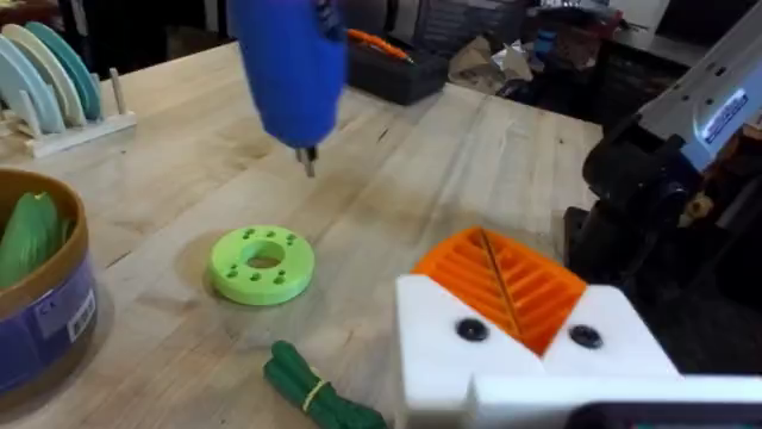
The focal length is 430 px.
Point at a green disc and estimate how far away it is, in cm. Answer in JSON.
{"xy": [263, 256], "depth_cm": 40.8}
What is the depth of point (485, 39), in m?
1.70
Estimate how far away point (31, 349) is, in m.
0.25
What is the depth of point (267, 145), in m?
0.59
